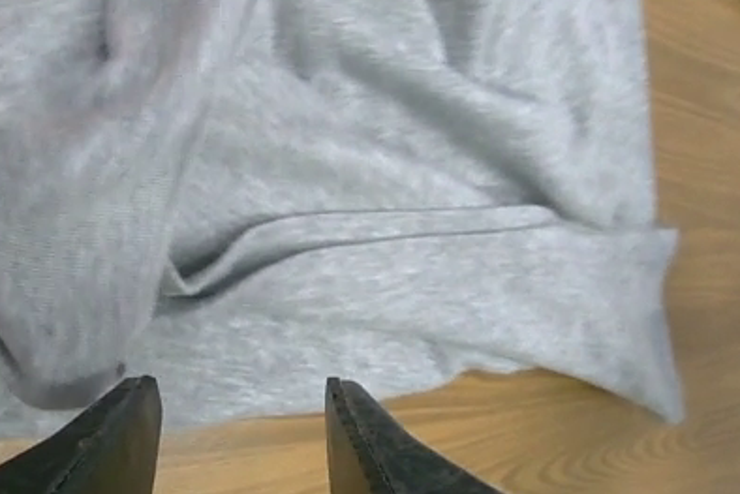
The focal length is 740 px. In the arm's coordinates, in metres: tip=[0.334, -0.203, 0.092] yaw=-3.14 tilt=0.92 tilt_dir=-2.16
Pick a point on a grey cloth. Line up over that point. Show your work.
Grey cloth: at (284, 132)
Going straight down, the gripper lands at: (88, 334)
Error right in the image ≈ 0.053 m
Error up in the image ≈ 0.058 m
Image right, in the arm's axes = (cos(yaw), sin(yaw)) = (cos(-3.14), sin(-3.14)) = (-1.000, -0.002)
Image up, in the arm's axes = (-sin(yaw), cos(yaw)) = (0.002, -1.000)
Move = error right * image right + error up * image up = 0.053 * (-1.000, -0.002) + 0.058 * (0.002, -1.000) = (-0.053, -0.058) m
Target = tip + move = (0.334, -0.203) + (-0.053, -0.058) = (0.281, -0.261) m
Distance to move = sqrt((-0.053)^2 + (-0.058)^2) = 0.079 m
Already lined up (within 0.02 m)? 0.079 >= 0.02, so no
